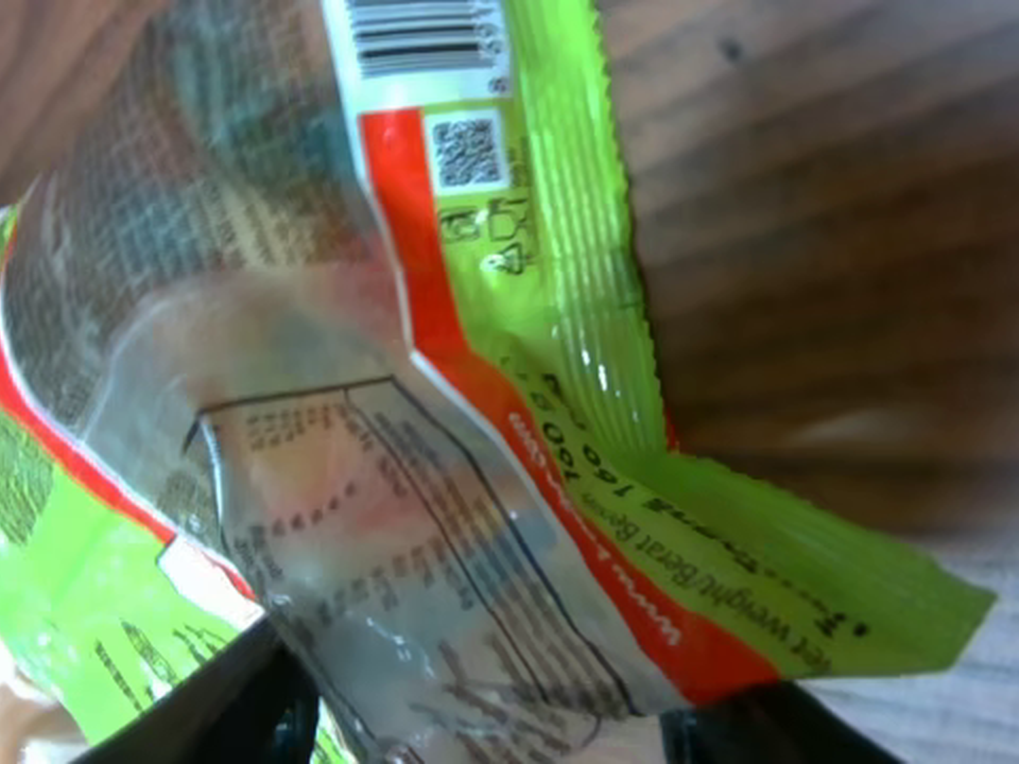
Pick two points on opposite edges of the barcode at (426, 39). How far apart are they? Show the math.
Actual size ~ 1.9 cm
Edge pixels: (353, 39), (499, 39)
Size in pixels = 499 - 353 = 146 px
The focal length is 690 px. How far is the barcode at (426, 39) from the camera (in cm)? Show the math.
Depth = focal length * actual size / size in pixels = 690 * 1.9 / 146 = 9.0 cm
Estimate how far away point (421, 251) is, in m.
0.09
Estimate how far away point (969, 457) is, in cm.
9.2
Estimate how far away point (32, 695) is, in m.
0.16
